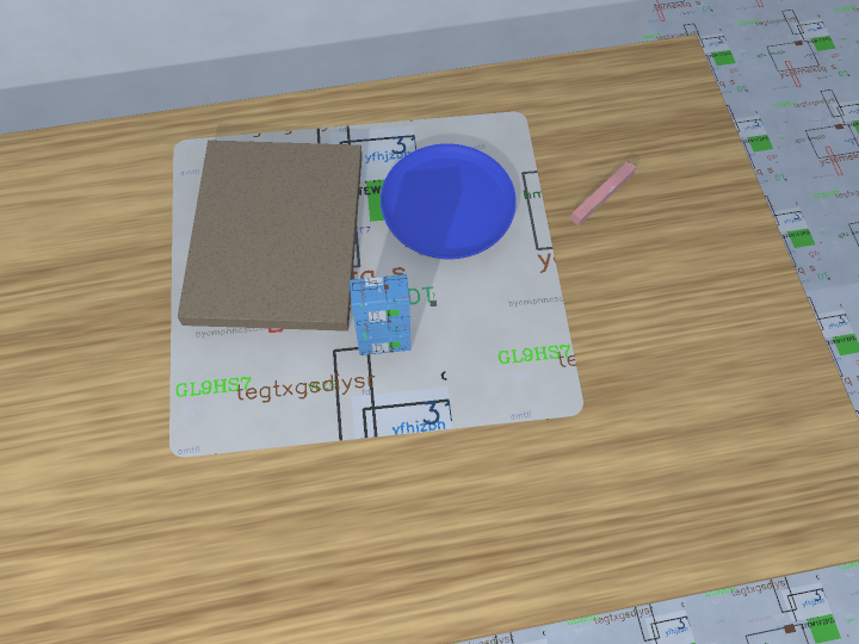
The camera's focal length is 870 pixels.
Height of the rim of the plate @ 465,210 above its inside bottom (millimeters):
11
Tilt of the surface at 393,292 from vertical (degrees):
90
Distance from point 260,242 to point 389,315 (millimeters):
206
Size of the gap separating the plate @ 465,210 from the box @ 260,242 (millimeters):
26
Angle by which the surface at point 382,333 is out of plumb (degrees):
0
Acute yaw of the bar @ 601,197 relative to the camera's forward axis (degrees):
43
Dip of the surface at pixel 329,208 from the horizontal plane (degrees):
0
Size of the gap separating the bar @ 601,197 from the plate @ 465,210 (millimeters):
65
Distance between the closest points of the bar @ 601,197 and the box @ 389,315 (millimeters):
236
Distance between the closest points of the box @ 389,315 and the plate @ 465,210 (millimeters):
86
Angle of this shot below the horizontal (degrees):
65
